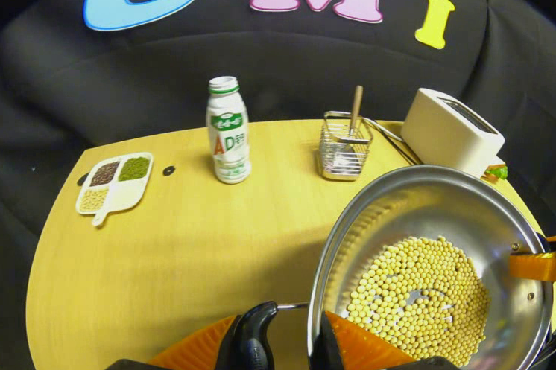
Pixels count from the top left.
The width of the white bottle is 59 millimeters.
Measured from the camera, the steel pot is 206 millimeters away.
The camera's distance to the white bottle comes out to 315 millimeters.
